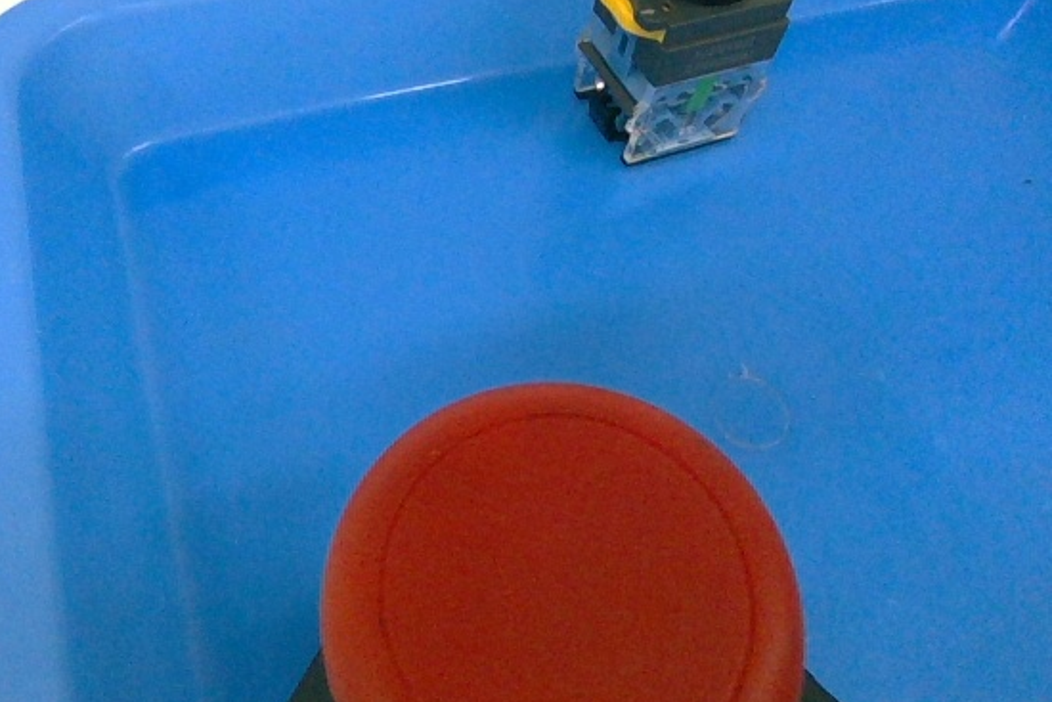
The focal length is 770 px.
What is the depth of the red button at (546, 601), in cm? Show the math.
Actual size ≈ 3.8 cm
Endpoints: (324, 601), (798, 601)
Size in pixels = 798 - 324 = 474 px
Depth = focal length * actual size / size in pixels = 770 * 3.8 / 474 = 6.2 cm
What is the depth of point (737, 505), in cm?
6.4
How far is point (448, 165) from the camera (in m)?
0.181
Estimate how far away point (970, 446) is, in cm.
15.4
